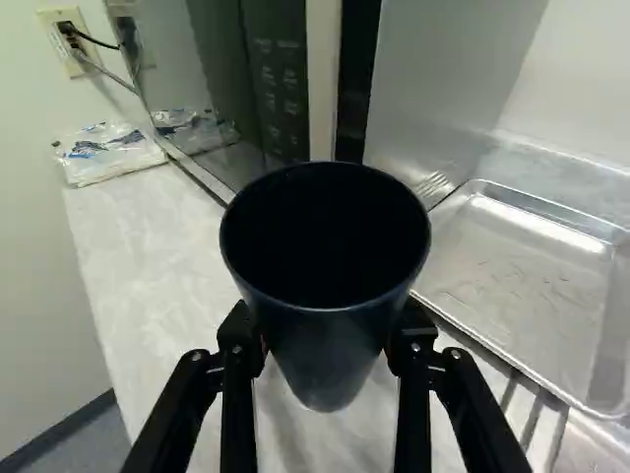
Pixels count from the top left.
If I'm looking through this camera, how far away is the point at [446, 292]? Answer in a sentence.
The range from the camera to the point at [446, 292] is 26.2 cm.
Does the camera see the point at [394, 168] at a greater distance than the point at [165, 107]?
no
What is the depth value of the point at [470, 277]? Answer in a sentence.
The distance between the lens and the point at [470, 277] is 27.9 cm.
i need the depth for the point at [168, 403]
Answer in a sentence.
Measured from the camera, the point at [168, 403] is 9.6 cm away.
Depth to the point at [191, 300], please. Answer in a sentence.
The z-distance from the camera to the point at [191, 300] is 26.2 cm.
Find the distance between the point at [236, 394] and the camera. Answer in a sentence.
From the lens, the point at [236, 394] is about 10.0 cm away.
